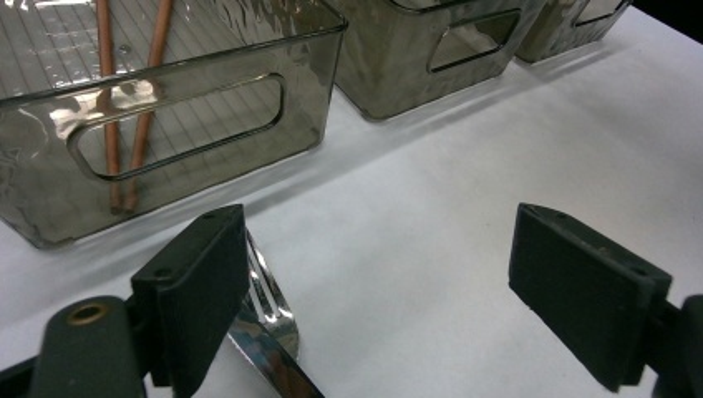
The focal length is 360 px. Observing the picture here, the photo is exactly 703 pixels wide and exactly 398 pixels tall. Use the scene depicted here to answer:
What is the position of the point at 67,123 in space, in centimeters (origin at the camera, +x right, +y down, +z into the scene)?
(-9.3, -2.5, 11.6)

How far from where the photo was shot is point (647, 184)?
0.836ft

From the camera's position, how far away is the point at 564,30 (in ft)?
1.008

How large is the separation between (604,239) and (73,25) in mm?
319

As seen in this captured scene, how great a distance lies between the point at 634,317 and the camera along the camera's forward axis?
6.4 cm

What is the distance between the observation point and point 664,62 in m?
0.381

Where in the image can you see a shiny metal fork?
(269, 320)

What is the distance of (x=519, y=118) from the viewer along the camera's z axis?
27.4cm

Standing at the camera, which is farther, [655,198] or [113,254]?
[655,198]

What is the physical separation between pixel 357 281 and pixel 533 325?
89 millimetres

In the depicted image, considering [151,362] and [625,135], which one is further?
[625,135]

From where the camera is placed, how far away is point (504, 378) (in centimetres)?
15.7

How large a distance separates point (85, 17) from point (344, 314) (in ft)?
0.884

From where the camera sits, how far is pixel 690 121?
318 mm

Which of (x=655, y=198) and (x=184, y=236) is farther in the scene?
(x=655, y=198)

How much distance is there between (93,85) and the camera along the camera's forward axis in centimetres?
11.3

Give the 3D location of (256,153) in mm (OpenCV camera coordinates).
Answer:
(-49, -24, 186)

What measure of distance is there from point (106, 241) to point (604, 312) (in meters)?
0.183
